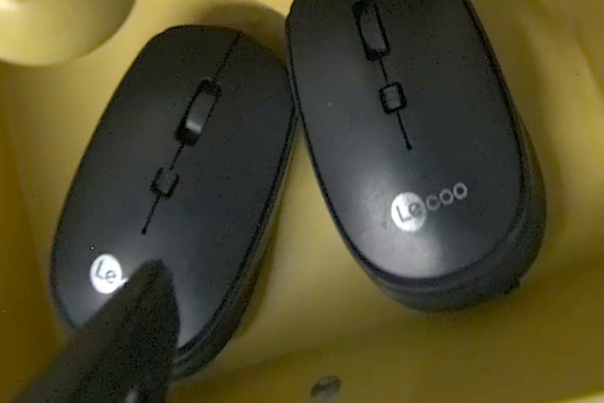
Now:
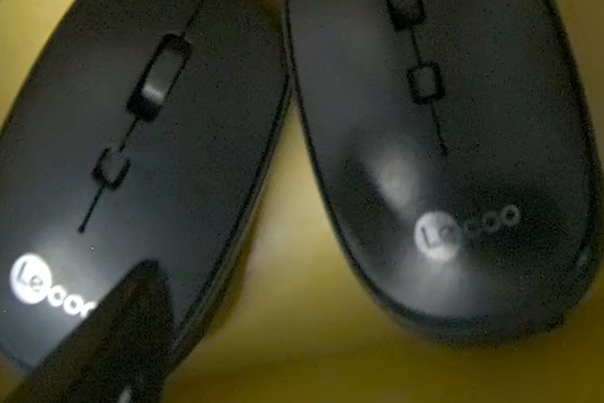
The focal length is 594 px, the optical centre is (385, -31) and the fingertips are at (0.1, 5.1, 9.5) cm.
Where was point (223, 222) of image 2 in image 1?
[251, 218]
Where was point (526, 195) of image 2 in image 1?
[471, 176]
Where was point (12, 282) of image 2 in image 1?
[92, 277]
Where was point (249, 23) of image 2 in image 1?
[263, 68]
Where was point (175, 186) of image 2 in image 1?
[213, 194]
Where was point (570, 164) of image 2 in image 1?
[500, 147]
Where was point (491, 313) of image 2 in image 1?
[453, 270]
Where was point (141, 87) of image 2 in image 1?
[185, 121]
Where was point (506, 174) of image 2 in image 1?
[456, 162]
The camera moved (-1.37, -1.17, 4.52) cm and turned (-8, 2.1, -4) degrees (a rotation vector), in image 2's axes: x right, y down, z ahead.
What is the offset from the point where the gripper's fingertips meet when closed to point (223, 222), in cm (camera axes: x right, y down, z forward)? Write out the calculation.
Match in image 1: (251, 218)
Lens distortion: small
With the camera's turn undone = (251, 218) rotated by (8, -2.1, 4) degrees = (221, 117)
Shift in y = 117 - 222 = -105 px
Pixels from centre = 117 - (-31) = 148 px
Depth = (focal length * move down - pixels from centre * move ahead) / shift = (594 * (-1.17) - 148 * 4.52) / (-105) = (-694.98 - 668.96) / (-105) = -1363.94 / (-105) = 13.0 cm
Right of the camera ≈ -3.5 cm
Down from the camera ≈ 5.2 cm
From the fingertips = (right, down, depth) - fingertips = (-3.5, 5.2, 13.0) - (0.1, 5.1, 9.5) = (-3.6, 0.1, 3.5) cm
Between the fingers? no
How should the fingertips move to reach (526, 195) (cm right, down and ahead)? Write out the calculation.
Match in image 1: (471, 176)
Lens distortion: small
With the camera's turn undone = (471, 176) rotated by (8, -2.1, 4) degrees = (435, 91)
Shift in y = 91 - 195 = -104 px
Pixels from centre = 91 - (-31) = 122 px
Depth = (focal length * move down - pixels from centre * move ahead) / shift = (594 * (-1.17) - 122 * 4.52) / (-104) = (-694.98 - 551.44) / (-104) = -1246.42 / (-104) = 12.0 cm
Right of the camera ≈ 2.9 cm
Down from the camera ≈ 4.3 cm
From the fingertips = (right, down, depth) - fingertips = (2.9, 4.3, 12.0) - (0.1, 5.1, 9.5) = (2.8, -0.8, 2.5) cm
Between the fingers? no
